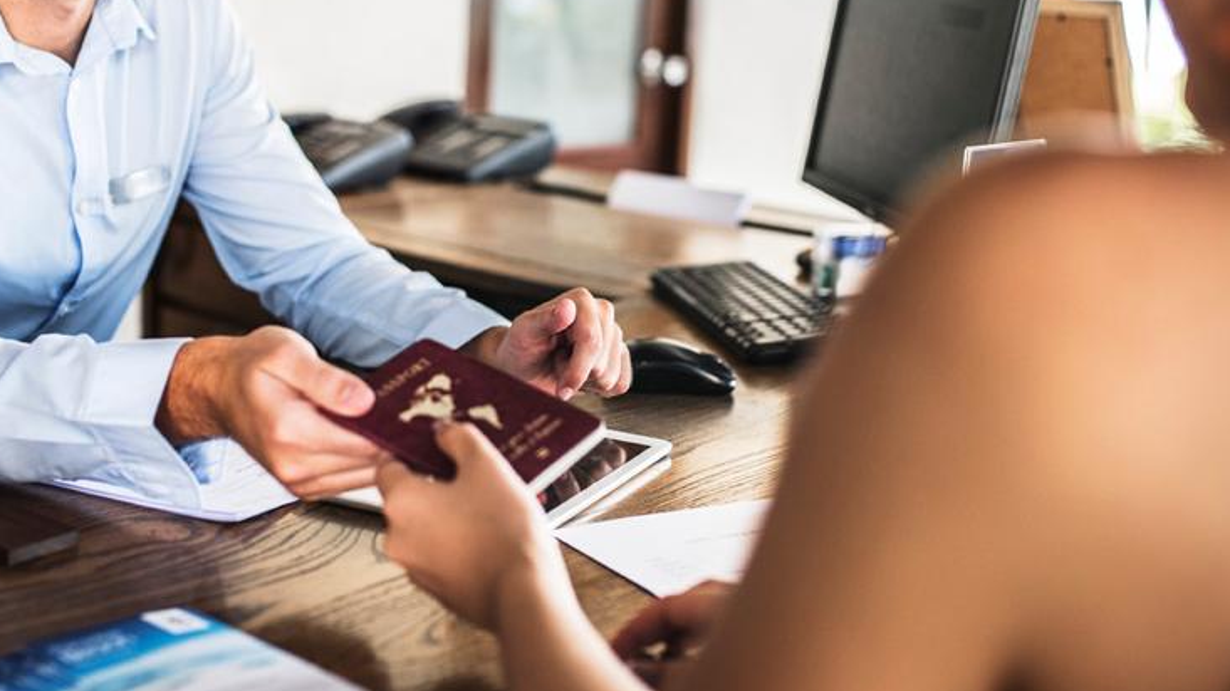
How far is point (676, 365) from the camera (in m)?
1.763
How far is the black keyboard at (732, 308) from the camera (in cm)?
208.0
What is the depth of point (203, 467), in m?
1.376
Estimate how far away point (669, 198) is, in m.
3.020
